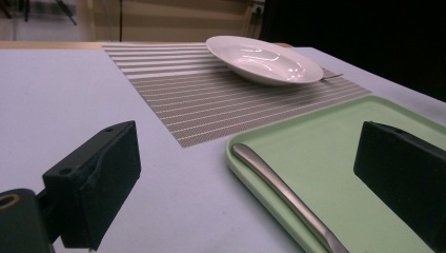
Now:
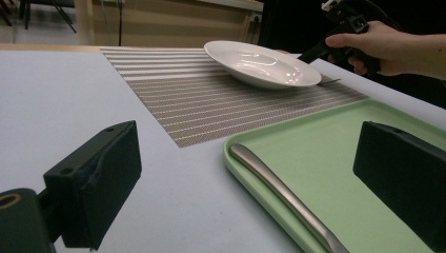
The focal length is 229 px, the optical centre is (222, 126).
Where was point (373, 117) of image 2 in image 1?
[375, 114]
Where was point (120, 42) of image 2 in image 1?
[121, 35]
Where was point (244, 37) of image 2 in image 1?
[246, 28]
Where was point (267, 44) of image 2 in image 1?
[269, 37]
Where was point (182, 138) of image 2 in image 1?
[185, 138]
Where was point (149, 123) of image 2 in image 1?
[153, 123]
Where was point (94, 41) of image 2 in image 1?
[94, 34]
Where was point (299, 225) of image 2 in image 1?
[299, 224]
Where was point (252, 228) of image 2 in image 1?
[254, 227]
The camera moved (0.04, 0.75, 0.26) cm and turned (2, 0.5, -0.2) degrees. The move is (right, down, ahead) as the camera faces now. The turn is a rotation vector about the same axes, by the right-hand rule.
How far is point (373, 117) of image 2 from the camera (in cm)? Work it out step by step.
Match in image 1: (375, 114)
Lens distortion: small
Corrected for the turn = (375, 114) rotated by (-2, -0.5, 0.2) degrees = (372, 123)
Parallax in y = 123 - 117 = 6 px, too small to triangulate
Estimated depth ≈ 38.1 cm
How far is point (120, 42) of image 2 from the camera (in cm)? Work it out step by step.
Match in image 1: (121, 35)
Lens distortion: small
Corrected for the turn = (121, 35) rotated by (-2, -0.5, 0.2) degrees = (120, 43)
Parallax in y = 43 - 42 = 1 px, too small to triangulate
Estimated depth ≈ 144.5 cm
